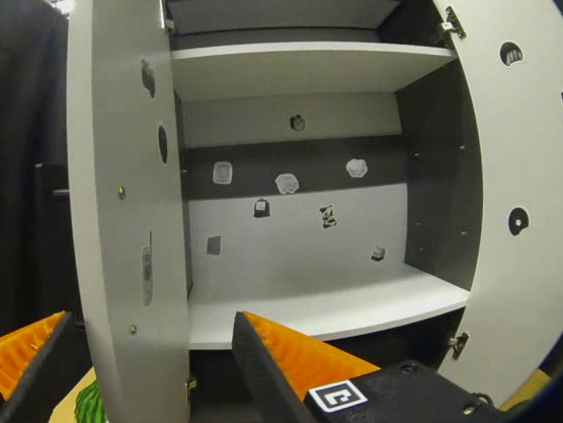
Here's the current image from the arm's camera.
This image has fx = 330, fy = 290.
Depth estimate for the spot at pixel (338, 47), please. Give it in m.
~0.369 m
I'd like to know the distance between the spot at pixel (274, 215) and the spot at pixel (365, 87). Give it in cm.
~30.5 cm
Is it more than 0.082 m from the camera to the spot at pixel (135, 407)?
yes
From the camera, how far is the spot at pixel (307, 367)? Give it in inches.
~4.3 in
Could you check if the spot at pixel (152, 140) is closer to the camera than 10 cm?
no
